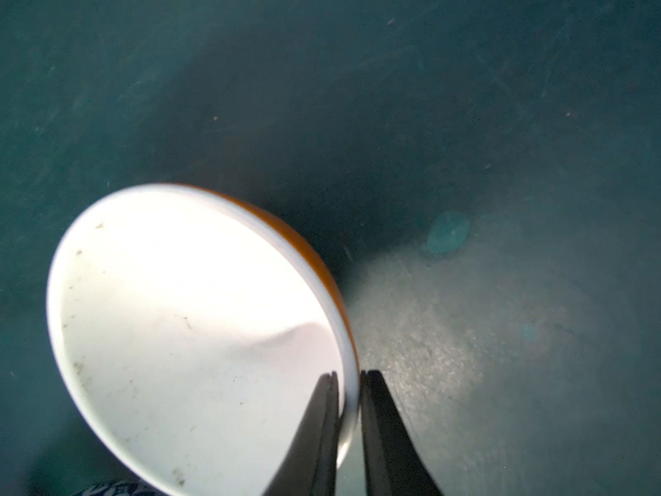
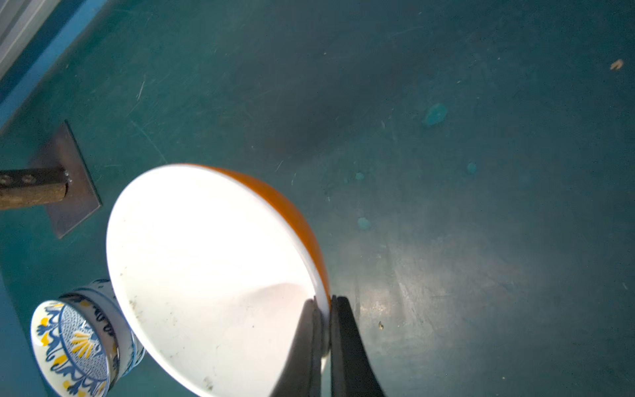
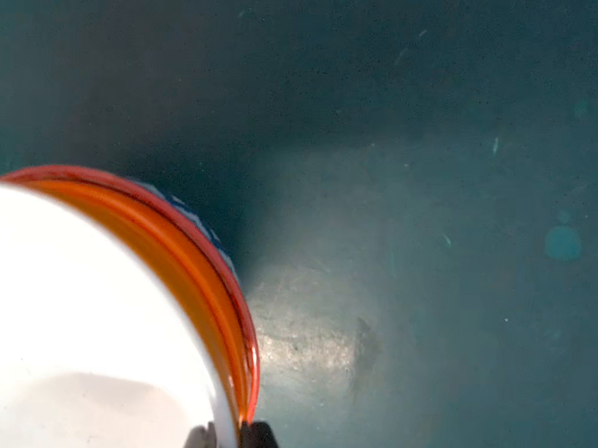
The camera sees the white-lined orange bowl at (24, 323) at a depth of 10.8 cm.
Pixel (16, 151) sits 15.8 cm from the camera.
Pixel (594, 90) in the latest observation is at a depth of 15.6 cm.
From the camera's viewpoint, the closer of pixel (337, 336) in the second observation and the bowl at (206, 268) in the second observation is pixel (337, 336) in the second observation.
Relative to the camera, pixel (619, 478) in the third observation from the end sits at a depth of 12.5 cm.
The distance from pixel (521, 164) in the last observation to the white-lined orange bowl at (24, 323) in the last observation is 18.0 cm.
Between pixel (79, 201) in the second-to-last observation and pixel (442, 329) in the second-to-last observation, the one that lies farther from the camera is pixel (79, 201) in the second-to-last observation.
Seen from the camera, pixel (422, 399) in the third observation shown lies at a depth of 18.7 cm.
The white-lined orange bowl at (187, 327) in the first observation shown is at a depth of 12.9 cm.
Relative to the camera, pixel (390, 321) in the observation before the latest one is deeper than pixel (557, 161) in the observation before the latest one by 5.6 cm.
